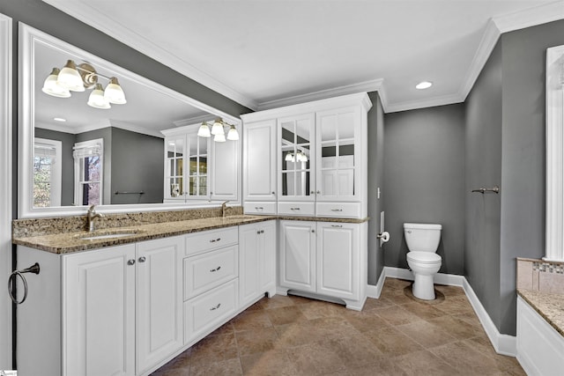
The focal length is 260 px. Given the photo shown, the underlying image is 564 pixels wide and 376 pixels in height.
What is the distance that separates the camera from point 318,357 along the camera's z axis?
74.6 inches

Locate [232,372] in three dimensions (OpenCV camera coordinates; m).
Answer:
(-0.33, 1.22, 1.72)

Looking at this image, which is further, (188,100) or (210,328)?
(188,100)

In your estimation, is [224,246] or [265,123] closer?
[224,246]

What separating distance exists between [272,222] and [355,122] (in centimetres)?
140

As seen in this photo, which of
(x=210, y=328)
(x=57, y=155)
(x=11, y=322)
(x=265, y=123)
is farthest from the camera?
(x=265, y=123)

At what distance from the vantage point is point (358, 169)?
2.70 metres

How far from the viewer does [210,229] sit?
209 centimetres

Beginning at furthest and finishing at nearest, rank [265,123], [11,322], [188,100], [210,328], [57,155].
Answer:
1. [265,123]
2. [188,100]
3. [210,328]
4. [57,155]
5. [11,322]

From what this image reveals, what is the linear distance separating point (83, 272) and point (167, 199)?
3.95 feet

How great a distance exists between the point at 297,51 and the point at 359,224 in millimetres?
1740

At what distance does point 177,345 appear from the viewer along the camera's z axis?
5.87ft

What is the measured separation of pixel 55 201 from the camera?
5.45 feet

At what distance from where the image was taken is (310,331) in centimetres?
224

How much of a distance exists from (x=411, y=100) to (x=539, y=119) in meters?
1.80

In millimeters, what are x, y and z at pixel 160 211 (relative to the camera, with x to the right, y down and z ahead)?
(-1090, 214, 2348)

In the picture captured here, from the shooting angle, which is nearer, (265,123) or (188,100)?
(188,100)

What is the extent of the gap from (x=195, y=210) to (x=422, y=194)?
2924 mm

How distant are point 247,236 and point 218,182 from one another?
81 cm

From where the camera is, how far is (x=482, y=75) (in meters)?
2.46

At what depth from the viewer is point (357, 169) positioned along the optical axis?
2.71 metres

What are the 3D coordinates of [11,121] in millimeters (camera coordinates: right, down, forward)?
(-1517, -376, 1466)

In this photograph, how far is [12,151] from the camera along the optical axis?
57.9 inches
